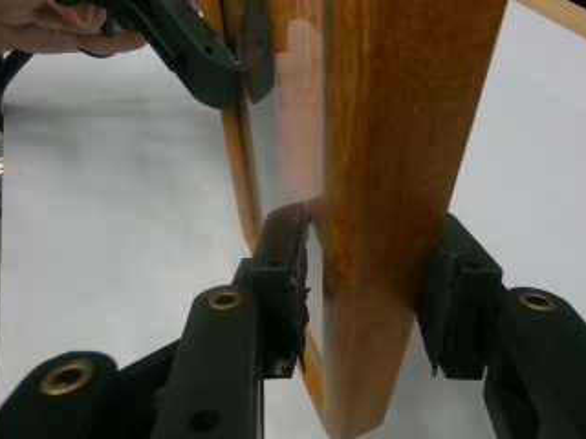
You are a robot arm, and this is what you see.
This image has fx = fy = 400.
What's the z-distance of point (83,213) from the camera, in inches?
The depth is 10.7 in.
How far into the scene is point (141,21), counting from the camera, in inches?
5.6 in.
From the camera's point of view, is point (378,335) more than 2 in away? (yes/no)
Yes
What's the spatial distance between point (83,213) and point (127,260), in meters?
It's about 0.057 m.
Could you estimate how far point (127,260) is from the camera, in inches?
Maybe 9.6 in.
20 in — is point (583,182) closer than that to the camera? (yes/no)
Yes
